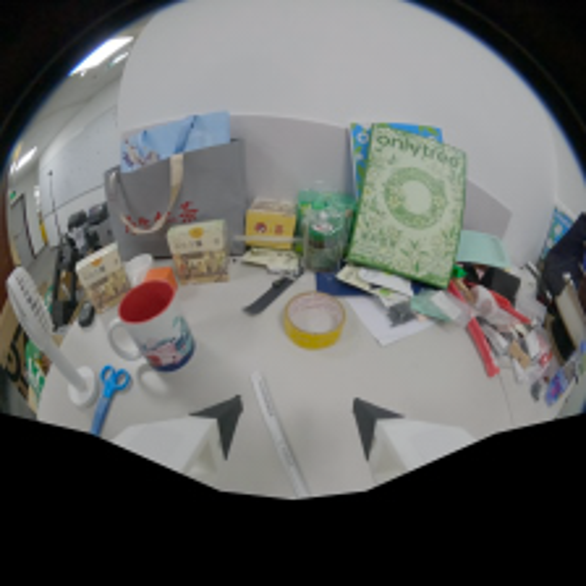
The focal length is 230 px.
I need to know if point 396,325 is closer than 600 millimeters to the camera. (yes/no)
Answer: Yes.
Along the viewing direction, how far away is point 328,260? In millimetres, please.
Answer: That's 410 millimeters.
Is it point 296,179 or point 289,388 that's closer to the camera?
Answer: Point 289,388 is in front.
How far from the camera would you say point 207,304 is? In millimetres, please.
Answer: 363 millimeters from the camera.
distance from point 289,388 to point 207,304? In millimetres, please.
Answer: approx 199 millimeters
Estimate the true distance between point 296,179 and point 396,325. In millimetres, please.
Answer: roughly 359 millimeters
